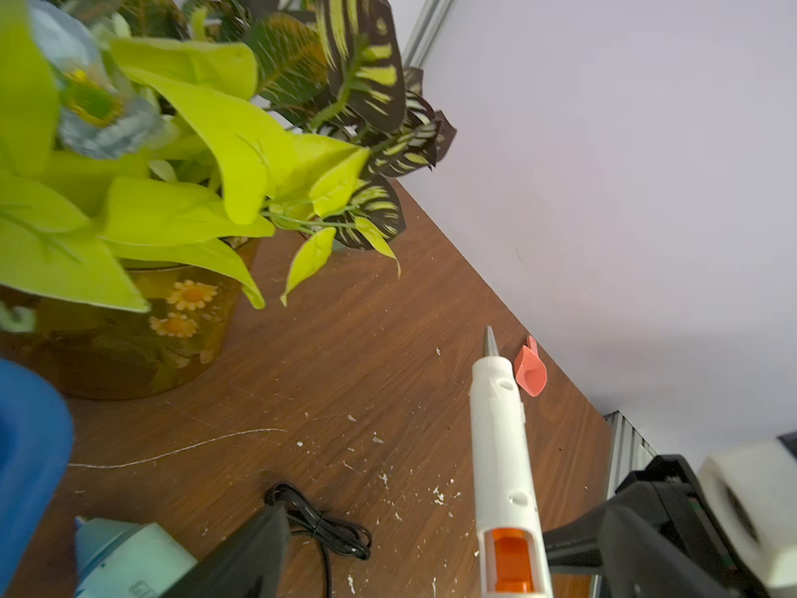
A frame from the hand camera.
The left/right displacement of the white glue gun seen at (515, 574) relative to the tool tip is 1 inch to the right.
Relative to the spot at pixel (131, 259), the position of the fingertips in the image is lower.
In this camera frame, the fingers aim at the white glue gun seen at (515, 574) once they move down.
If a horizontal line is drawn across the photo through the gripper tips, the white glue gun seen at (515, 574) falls below it.
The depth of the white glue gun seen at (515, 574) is 4 inches.
